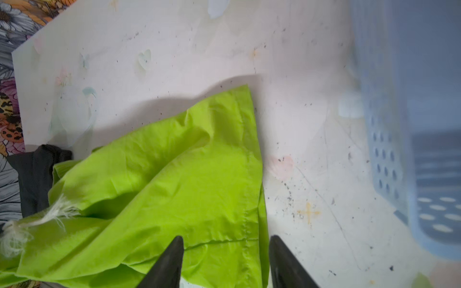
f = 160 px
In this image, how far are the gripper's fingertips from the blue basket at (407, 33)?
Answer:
24.7 centimetres
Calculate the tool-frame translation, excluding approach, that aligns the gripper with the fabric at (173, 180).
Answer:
left 6.3 centimetres; down 3.2 centimetres
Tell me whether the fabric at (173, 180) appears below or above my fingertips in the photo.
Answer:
above
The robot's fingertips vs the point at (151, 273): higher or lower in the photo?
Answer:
higher
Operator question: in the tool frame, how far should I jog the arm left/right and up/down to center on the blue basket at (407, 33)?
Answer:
right 17.9 centimetres; up 11.3 centimetres
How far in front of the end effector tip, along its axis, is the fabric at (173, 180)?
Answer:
10.1 centimetres
